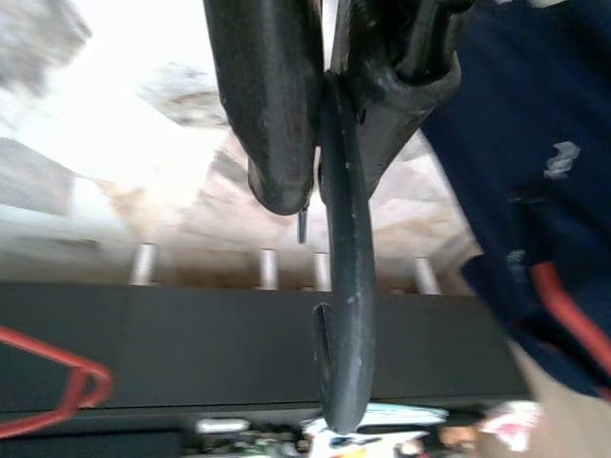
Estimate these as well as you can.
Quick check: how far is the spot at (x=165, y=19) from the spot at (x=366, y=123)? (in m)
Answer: ~0.838 metres.
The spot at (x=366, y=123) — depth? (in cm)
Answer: ~6.6 centimetres.
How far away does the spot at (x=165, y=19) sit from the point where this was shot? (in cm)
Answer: ~74.6 centimetres.
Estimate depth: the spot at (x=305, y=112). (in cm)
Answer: ~6.2 centimetres.
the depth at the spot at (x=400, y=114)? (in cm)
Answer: ~6.4 centimetres.
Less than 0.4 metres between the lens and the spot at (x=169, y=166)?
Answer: No.
